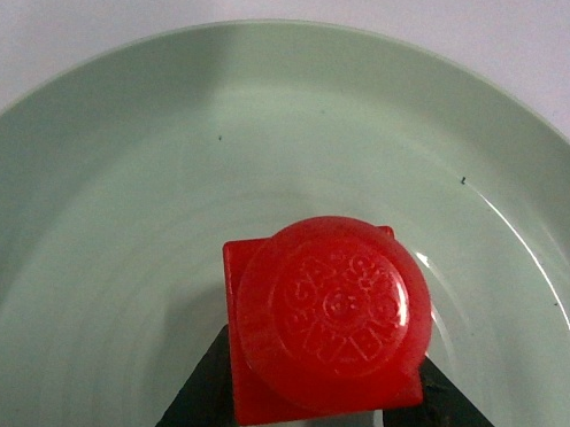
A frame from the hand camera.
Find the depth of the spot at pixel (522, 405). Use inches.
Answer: Looks like 4.5 inches.
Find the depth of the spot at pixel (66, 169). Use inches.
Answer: Looks like 4.7 inches.
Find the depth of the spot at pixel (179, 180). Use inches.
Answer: Looks like 4.9 inches.
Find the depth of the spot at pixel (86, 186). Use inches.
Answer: Looks like 4.8 inches.
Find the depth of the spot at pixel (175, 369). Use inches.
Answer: Looks like 4.3 inches.
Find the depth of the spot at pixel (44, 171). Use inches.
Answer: Looks like 4.6 inches.
